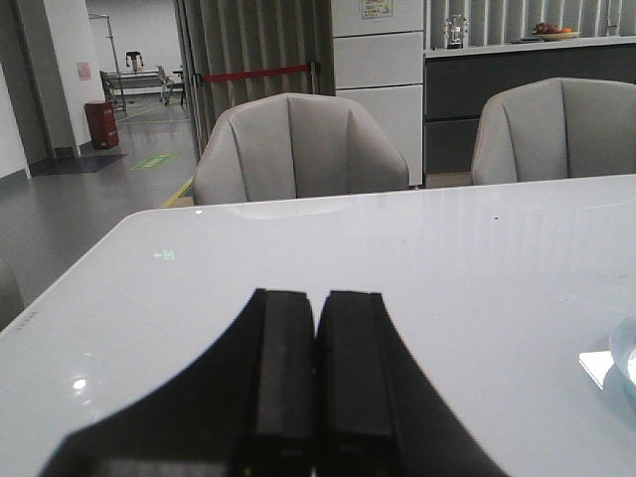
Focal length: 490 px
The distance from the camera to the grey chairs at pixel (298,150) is 117.8 cm.
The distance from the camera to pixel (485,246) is 64.2 cm.
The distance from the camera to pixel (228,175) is 109.7 cm.
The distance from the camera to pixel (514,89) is 109.5 cm.
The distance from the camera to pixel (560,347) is 43.2 cm.
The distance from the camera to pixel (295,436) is 7.2 cm.
